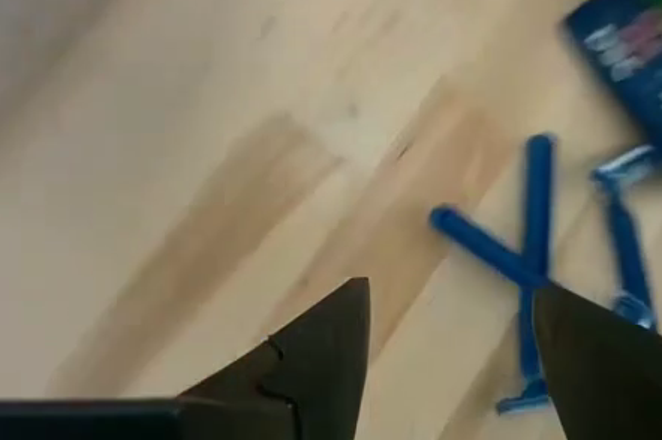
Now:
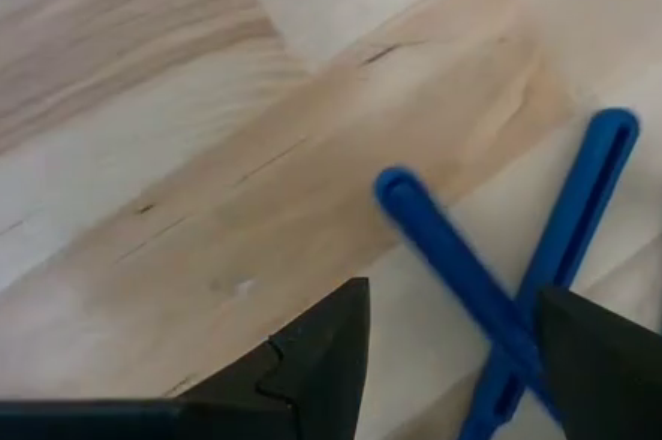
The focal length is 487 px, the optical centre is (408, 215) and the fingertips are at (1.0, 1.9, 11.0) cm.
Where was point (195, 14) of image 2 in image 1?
[304, 167]
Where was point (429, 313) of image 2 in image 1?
[478, 284]
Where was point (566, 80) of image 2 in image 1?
[504, 130]
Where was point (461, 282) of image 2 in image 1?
[492, 256]
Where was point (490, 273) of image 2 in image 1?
[505, 245]
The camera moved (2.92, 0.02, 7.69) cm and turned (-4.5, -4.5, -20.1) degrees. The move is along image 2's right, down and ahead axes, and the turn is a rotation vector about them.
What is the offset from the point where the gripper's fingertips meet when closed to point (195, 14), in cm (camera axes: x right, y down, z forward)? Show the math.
In image 1: (304, 167)
Lens distortion: small
Without the rotation = (304, 167) rotated by (4.5, 4.5, 20.1) degrees = (371, 103)
Disparity in x = 371 - 195 = 176 px
Pixels from centre = 371 - 408 = -37 px
Depth = (focal length * move right - pixels from centre * move ahead) / disparity = (487 * 2.92 - (-37) * 7.69) / 176 = (1422.04 - (-284.53)) / 176 = 1706.57 / 176 = 9.7 cm
Right of the camera = (x - centre x) * depth / focal length = (195 - 408) * 9.7 / 487 = -4.2 cm
Down from the camera = (y - centre y) * depth / focal length = (14 - 215) * 9.7 / 487 = -4.0 cm
From the fingertips = (right, down, depth) - fingertips = (-4.2, -4.0, 9.7) - (1.0, 1.9, 11.0) = (-5.2, -5.9, -1.3) cm
Between the fingers? no
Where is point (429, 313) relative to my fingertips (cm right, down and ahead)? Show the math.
In image 1: (478, 284)
Lens distortion: small
Without the rotation = (478, 284) rotated by (4.5, 4.5, 20.1) degrees = (494, 273)
Disparity in x = 494 - 429 = 65 px
Pixels from centre = 494 - 408 = 86 px
Depth = (focal length * move right - pixels from centre * move ahead) / disparity = (487 * 2.92 - 86 * 7.69) / 65 = (1422.04 - 661.34) / 65 = 760.7 / 65 = 11.7 cm
Right of the camera = (x - centre x) * depth / focal length = (429 - 408) * 11.7 / 487 = 0.5 cm
Down from the camera = (y - centre y) * depth / focal length = (313 - 215) * 11.7 / 487 = 2.4 cm
From the fingertips = (right, down, depth) - fingertips = (0.5, 2.4, 11.7) - (1.0, 1.9, 11.0) = (-0.5, 0.5, 0.7) cm
Between the fingers? maybe
